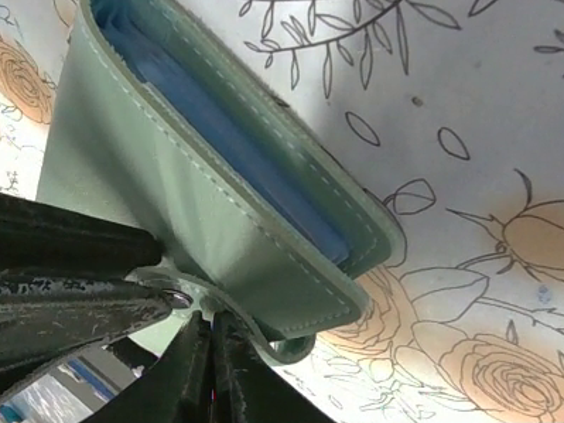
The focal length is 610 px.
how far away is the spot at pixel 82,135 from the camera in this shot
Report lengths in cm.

14

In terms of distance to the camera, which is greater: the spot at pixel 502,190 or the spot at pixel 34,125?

spot at pixel 34,125

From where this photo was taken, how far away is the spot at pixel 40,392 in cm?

47

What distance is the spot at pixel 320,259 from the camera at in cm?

11

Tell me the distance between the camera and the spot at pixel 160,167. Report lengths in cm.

12

